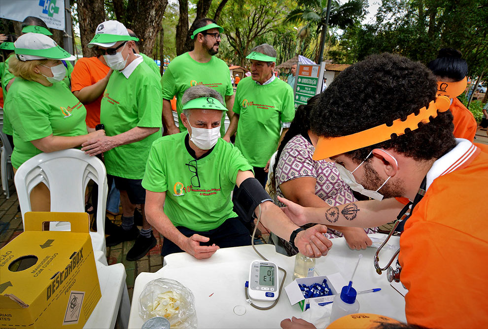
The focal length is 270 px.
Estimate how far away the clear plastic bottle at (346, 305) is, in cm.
112.0
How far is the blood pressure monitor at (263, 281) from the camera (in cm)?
132.5
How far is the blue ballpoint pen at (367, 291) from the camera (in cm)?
137.8
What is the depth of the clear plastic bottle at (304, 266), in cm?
144.9
